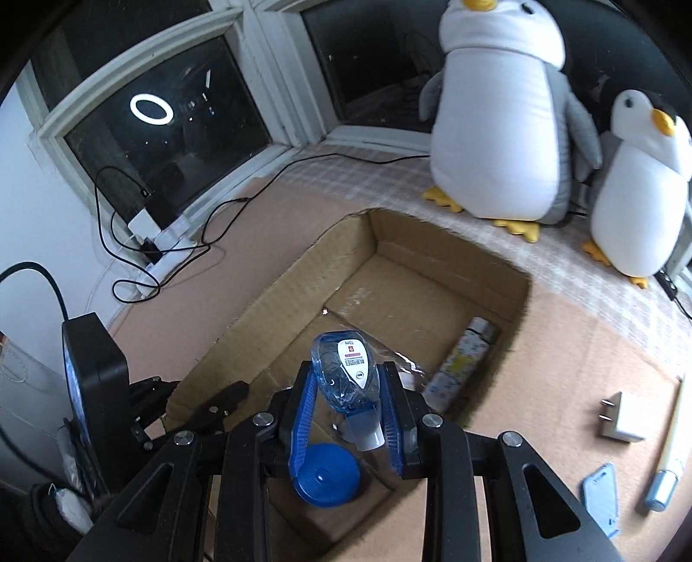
farther from lens, point (256,513) or point (544,221) = point (544,221)
farther from lens, point (217,187) or point (271,263) = point (217,187)
farther from lens, point (314,294) or point (413,364) = point (314,294)
point (424,139) depth value = 0.38 meters
point (271,263) to point (314,294) straight line = 0.11 meters
